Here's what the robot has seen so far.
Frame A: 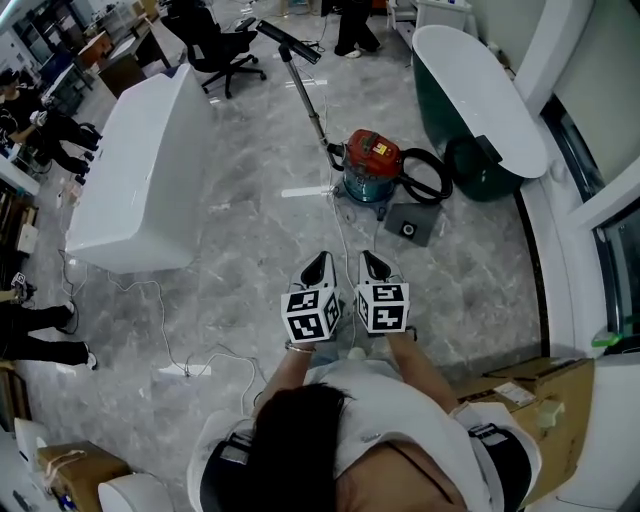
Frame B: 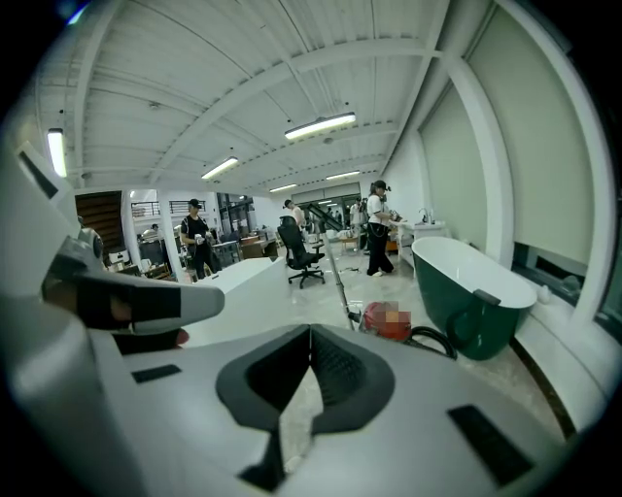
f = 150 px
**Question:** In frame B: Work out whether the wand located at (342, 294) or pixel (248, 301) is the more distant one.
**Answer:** pixel (248, 301)

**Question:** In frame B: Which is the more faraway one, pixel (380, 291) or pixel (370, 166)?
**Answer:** pixel (370, 166)

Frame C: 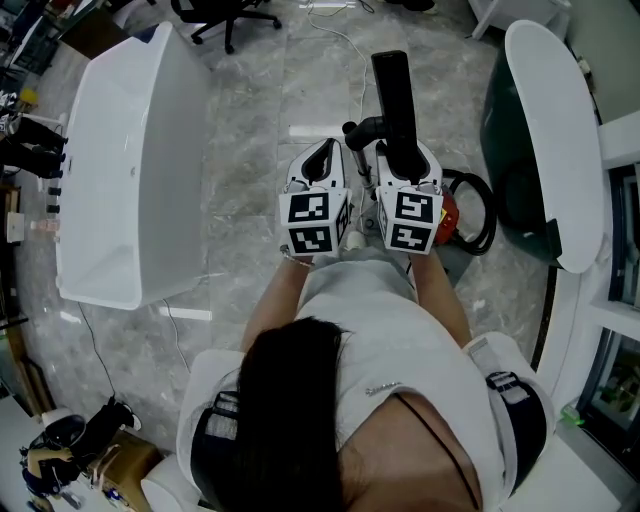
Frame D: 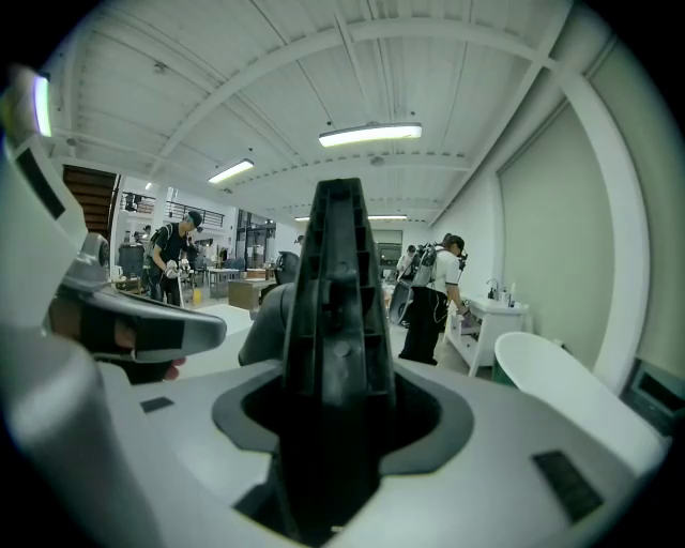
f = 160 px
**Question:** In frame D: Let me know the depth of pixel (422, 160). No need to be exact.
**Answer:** 2.1 m

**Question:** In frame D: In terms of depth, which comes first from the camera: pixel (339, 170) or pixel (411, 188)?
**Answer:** pixel (339, 170)

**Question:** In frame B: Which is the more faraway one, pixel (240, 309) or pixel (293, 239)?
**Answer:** pixel (293, 239)

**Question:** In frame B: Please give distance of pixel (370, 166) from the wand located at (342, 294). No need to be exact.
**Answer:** 5.1 m

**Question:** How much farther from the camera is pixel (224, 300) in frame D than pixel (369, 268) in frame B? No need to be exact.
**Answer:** 1.3 m

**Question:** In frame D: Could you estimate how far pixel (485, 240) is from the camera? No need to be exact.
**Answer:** 1.9 m

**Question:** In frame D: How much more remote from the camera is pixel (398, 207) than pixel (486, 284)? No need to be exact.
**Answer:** 2.3 m

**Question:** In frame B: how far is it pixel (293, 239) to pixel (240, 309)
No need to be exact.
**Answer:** 1.3 m

